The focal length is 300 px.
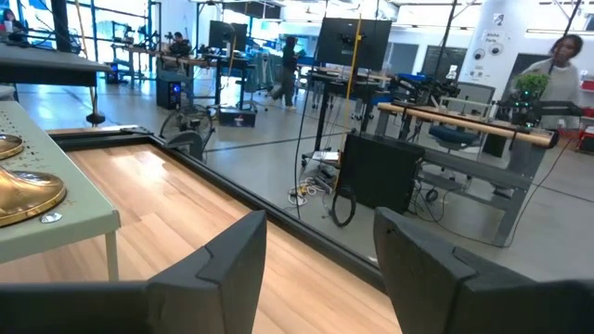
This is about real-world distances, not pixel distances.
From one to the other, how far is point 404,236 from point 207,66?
5120mm

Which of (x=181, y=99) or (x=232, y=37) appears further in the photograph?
(x=181, y=99)

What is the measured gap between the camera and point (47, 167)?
0.701ft

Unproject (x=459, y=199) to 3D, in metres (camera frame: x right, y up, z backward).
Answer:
(1.633, -0.307, -2.939)

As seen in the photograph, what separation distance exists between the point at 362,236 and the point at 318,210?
1.443 ft

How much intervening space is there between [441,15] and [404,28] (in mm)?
523

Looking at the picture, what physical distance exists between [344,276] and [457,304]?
351mm

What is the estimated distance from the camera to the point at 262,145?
151.87 inches

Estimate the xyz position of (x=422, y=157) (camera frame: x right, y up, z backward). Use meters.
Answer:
(0.999, 0.089, -2.325)

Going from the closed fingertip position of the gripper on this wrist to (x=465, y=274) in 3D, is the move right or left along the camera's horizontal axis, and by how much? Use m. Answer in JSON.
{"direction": "right", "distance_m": 0.025}

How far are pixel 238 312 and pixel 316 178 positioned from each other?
2875mm

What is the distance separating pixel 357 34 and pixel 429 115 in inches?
34.45

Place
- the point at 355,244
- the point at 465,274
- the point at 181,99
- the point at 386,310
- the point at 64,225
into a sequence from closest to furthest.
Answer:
the point at 465,274 < the point at 64,225 < the point at 386,310 < the point at 355,244 < the point at 181,99

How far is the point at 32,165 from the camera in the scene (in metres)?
0.213

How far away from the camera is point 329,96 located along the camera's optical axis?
3119mm

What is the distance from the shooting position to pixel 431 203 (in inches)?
109.12

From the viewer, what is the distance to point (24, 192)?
160 millimetres

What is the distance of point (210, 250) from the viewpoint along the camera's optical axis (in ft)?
0.231

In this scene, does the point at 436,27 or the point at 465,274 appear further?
the point at 436,27

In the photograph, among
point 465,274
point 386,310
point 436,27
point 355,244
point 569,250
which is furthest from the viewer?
point 436,27

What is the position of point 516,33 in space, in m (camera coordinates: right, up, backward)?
(2.704, 1.640, -3.608)

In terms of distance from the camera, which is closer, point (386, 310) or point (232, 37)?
point (386, 310)

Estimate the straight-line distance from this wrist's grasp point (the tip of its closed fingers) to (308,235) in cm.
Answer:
34.2

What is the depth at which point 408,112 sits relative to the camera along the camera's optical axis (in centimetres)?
238.6

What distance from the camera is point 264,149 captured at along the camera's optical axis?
3704 millimetres

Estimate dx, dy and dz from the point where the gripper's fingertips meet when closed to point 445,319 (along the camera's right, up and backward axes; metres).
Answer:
(0.023, -0.014, 0.044)

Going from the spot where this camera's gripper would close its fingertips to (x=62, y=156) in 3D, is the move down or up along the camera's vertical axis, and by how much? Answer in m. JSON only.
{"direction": "up", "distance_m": 0.028}
